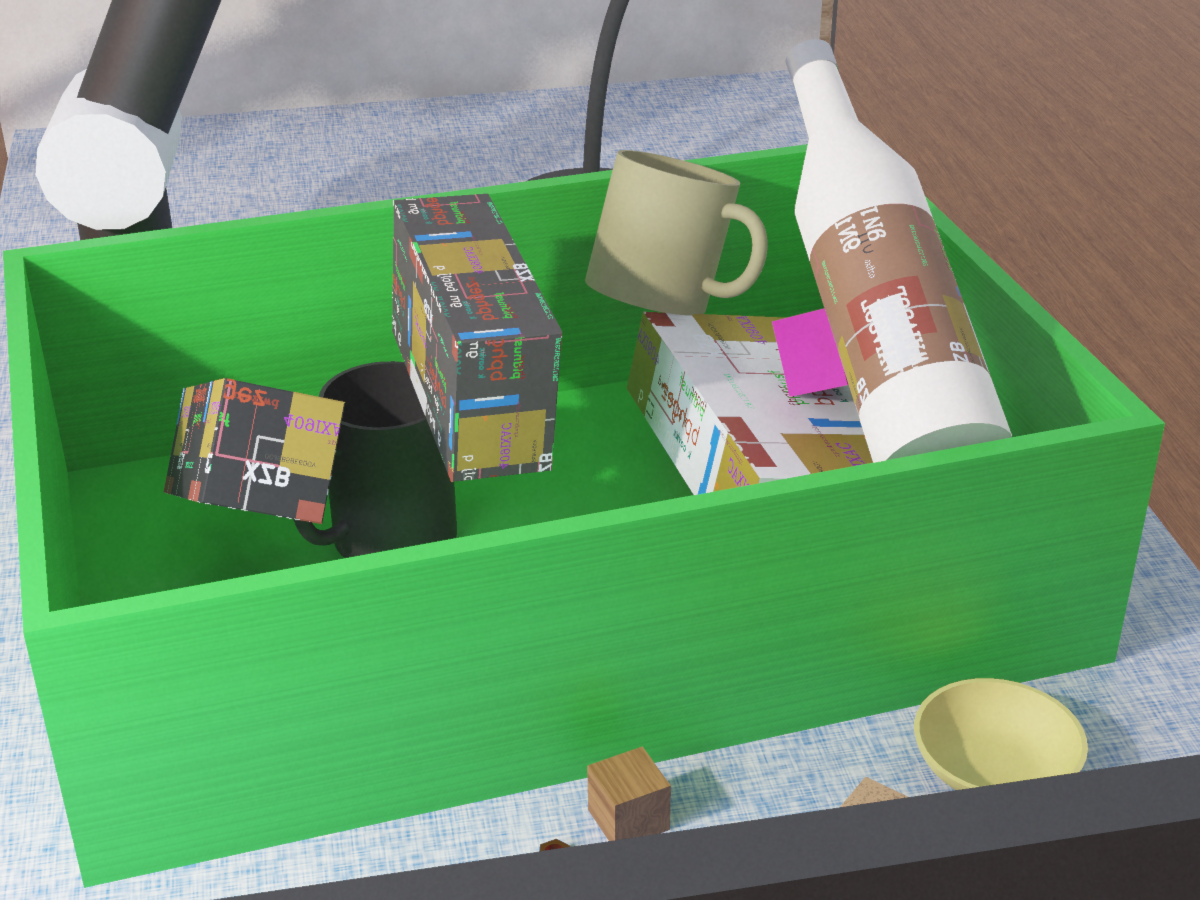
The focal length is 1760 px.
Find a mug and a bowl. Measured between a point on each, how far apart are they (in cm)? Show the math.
Mug: at (669, 235), depth: about 114.2 cm
Bowl: at (997, 734), depth: about 99.6 cm
Difference in the image plane: about 34.9 cm
Depth difference = 114.2 - 99.6 = 14.6 cm
Total distance = sqrt(difference in the image plane^2 + depth difference^2) = sqrt(34.9^2 + 14.6^2) = 37.8 cm
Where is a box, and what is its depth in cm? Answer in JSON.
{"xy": [474, 337], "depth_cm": 97.3}
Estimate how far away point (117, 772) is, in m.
0.874
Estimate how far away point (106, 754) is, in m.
0.866
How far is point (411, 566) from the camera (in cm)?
86.0
